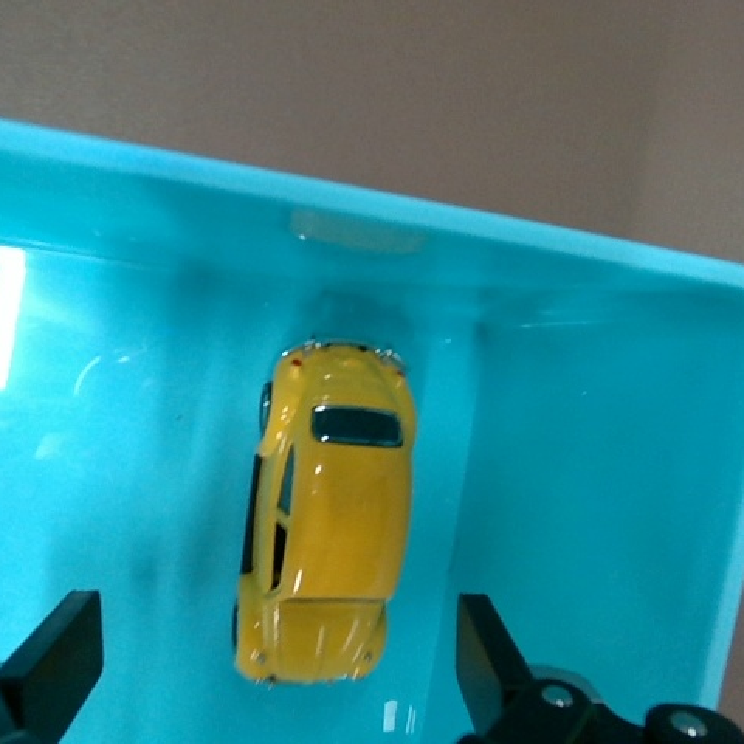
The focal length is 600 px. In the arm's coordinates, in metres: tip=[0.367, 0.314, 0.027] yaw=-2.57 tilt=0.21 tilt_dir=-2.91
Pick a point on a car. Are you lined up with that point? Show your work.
Car: at (326, 537)
Where the gripper would land: (281, 605)
Offset right in the picture ~ 0.011 m
Offset up in the picture ~ 0.024 m
Picture right, in the arm's axes = (cos(yaw), sin(yaw)) = (cos(-2.57), sin(-2.57)) = (-0.841, -0.541)
Picture up, in the arm's axes = (-sin(yaw), cos(yaw)) = (0.541, -0.841)
Move = offset right * picture right + offset up * picture up = 0.011 * (-0.841, -0.541) + 0.024 * (0.541, -0.841) = (0.004, -0.026) m
New position = tip + move = (0.367, 0.314) + (0.004, -0.026) = (0.371, 0.288) m
Length of the move = sqrt(0.004**2 + (-0.026)**2) = 0.026 m
Lined up (within 0.02 m)? 0.026 >= 0.02, so no
